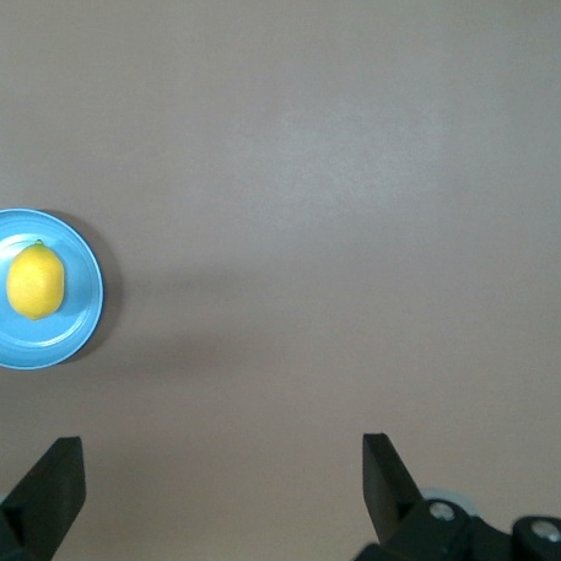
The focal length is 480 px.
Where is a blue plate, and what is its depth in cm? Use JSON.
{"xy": [11, 340], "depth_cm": 59.6}
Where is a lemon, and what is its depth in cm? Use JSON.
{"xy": [36, 278], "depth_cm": 53.6}
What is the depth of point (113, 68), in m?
0.572
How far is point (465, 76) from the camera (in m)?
0.570
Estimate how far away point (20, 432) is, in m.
0.624
